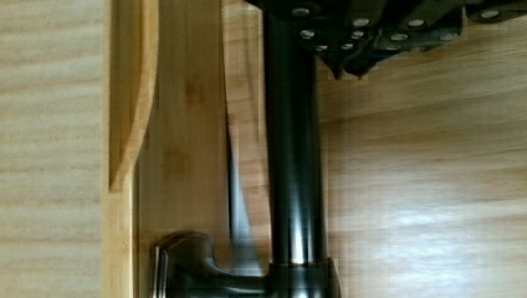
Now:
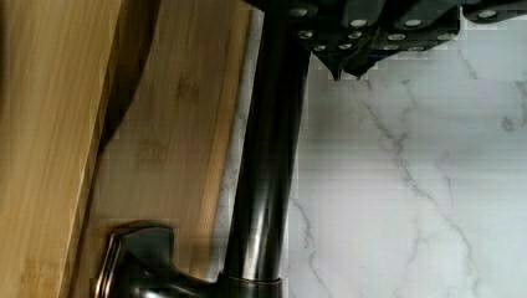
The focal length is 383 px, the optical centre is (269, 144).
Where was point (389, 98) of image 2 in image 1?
[65, 109]
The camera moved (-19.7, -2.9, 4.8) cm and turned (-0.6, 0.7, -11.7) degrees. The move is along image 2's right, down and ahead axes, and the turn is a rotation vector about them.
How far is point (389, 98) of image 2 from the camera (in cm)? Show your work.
In image 1: (65, 109)
Lens distortion: small
Without the rotation = (65, 109) rotated by (0.6, -0.7, 11.7) degrees = (71, 63)
Parallax in x = 71 − 389 = -318 px
Pixels from centre = 71 − 269 = -198 px
Depth = (focal length × move right − pixels from centre × move ahead) / parallax = (383 × (-19.7) − (-198) × 4.8) / (-318) = (-7545.1 − (-950.4)) / (-318) = -6594.7 / (-318) = 20.7 cm
